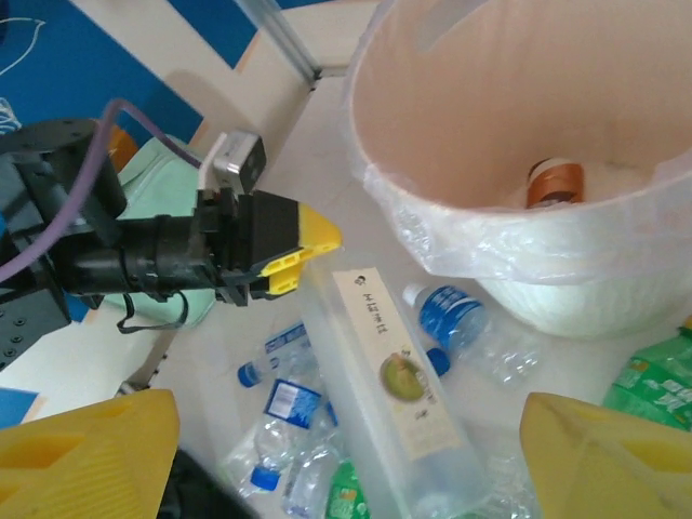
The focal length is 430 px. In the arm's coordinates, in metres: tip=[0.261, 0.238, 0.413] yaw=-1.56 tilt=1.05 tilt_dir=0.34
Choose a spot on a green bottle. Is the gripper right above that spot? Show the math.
Green bottle: pixel (652, 388)
Spot straight below the gripper: (554, 473)
Error right in the image ≈ 0.092 m
Error up in the image ≈ 0.059 m
Image right, in the arm's axes = (cos(yaw), sin(yaw)) = (cos(-1.56), sin(-1.56)) = (0.011, -1.000)
Image up, in the arm's axes = (-sin(yaw), cos(yaw)) = (1.000, 0.011)
Move = error right · image right + error up · image up = 0.092 · (0.011, -1.000) + 0.059 · (1.000, 0.011) = (0.060, -0.091) m
Target = tip + move = (0.261, 0.238) + (0.060, -0.091) = (0.321, 0.147) m
Length of the move = √(0.060² + (-0.091)²) = 0.109 m
Lined up (within 0.02 m)? 0.109 ≥ 0.02, so no
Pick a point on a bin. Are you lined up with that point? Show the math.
Bin: pixel (469, 91)
Spot straight below the gripper: (554, 473)
Error right in the image ≈ 0.012 m (measured in the arm's xy plane; from this camera angle, the point appears left of the landing spot)
Error up in the image ≈ 0.320 m
Image right, in the arm's axes = (cos(yaw), sin(yaw)) = (cos(-1.56), sin(-1.56)) = (0.011, -1.000)
Image up, in the arm's axes = (-sin(yaw), cos(yaw)) = (1.000, 0.011)
Move = error right · image right + error up · image up = 0.012 · (0.011, -1.000) + 0.320 · (1.000, 0.011) = (0.320, -0.008) m
Target = tip + move = (0.261, 0.238) + (0.320, -0.008) = (0.581, 0.230) m
Length of the move = √(0.320² + (-0.008)²) = 0.320 m
Lined up (within 0.02 m)? 0.320 ≥ 0.02, so no
